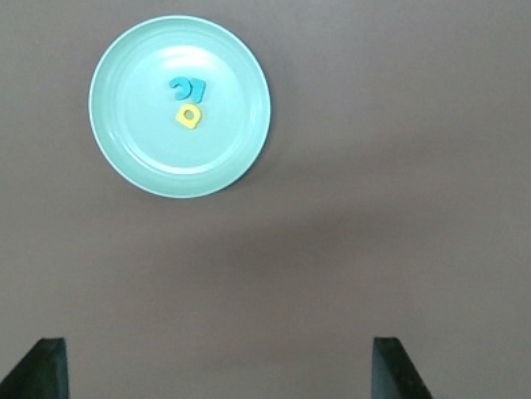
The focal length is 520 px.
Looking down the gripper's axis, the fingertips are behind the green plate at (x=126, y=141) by 42 cm.
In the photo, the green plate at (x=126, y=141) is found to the left of the gripper.
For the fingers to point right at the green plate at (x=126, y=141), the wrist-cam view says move up.
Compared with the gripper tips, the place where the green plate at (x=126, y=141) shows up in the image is higher.
